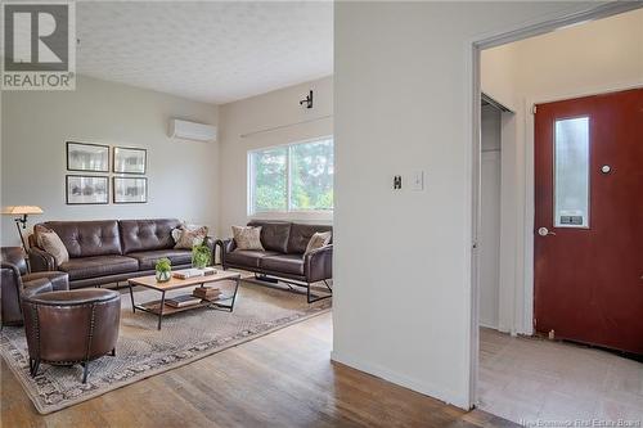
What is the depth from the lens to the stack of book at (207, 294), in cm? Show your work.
Edge pixels: (192, 293), (221, 293)
Actual size across the line of sight: about 29.5 cm
Apparent size = 221 - 192 = 29 px
Focal length: about 370 px
Distance = focal length * actual size / apparent size = 370 * 29.5 / 29 = 376.4 cm
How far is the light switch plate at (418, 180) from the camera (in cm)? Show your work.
Edge pixels: (417, 170), (417, 190)
Actual size across the line of sight: about 12.2 cm
Apparent size = 190 - 170 = 20 px
Distance = focal length * actual size / apparent size = 370 * 12.2 / 20 = 225.7 cm
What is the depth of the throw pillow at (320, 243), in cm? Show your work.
Edge pixels: (305, 253), (330, 231)
Actual size across the line of sight: about 41.3 cm
Apparent size = sqrt((330 - 305)^2 + (253 - 231)^2) = 33 px
Distance = focal length * actual size / apparent size = 370 * 41.3 / 33 = 463.1 cm
